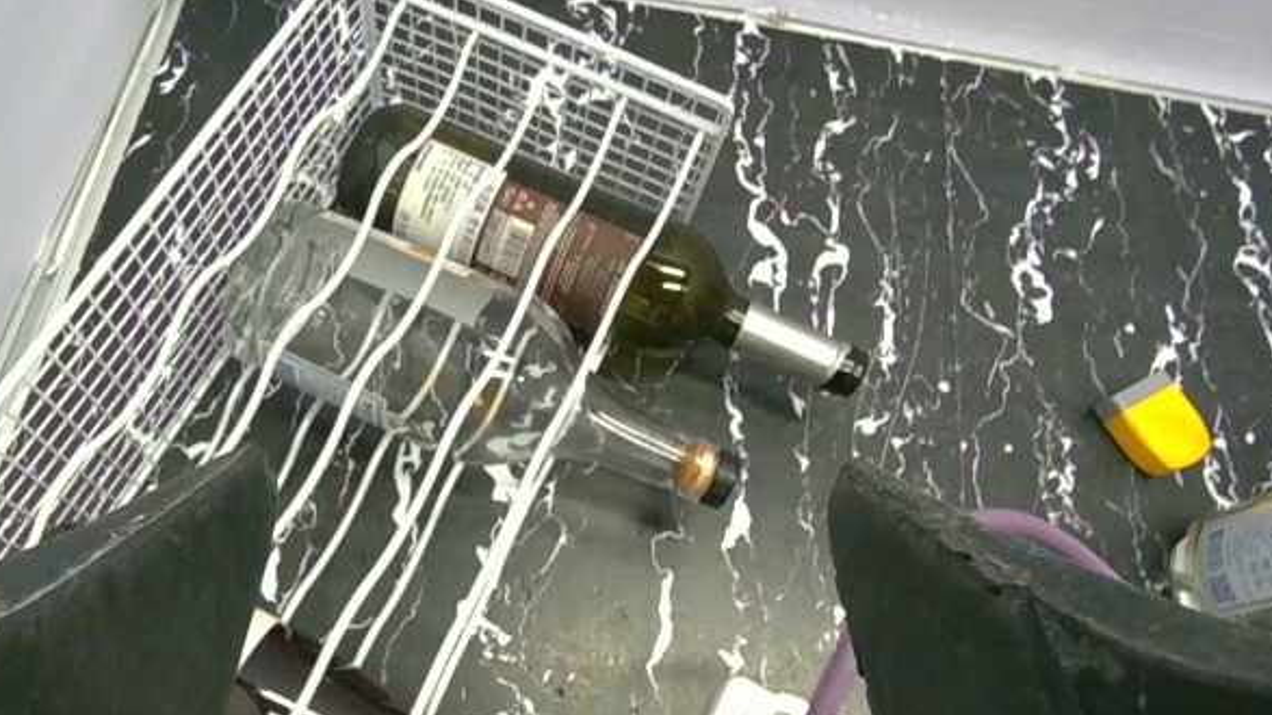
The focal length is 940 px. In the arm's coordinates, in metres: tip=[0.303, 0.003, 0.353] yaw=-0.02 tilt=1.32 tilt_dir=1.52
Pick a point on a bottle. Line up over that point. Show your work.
Bottle: pixel (681, 308)
Going straight down, the gripper lands at: (475, 679)
Offset right in the image ≈ 0.098 m
Offset up in the image ≈ 0.178 m
Image right, in the arm's axes = (cos(yaw), sin(yaw)) = (cos(-0.02), sin(-0.02)) = (1.000, -0.020)
Image up, in the arm's axes = (-sin(yaw), cos(yaw)) = (0.020, 1.000)
Move = offset right · image right + offset up · image up = 0.098 · (1.000, -0.020) + 0.178 · (0.020, 1.000) = (0.102, 0.176) m
Target = tip + move = (0.303, 0.003) + (0.102, 0.176) = (0.405, 0.179) m
Length of the move = √(0.102² + 0.176²) = 0.203 m
Lined up before the move (within 0.02 m)? 0.203 ≥ 0.02, so no
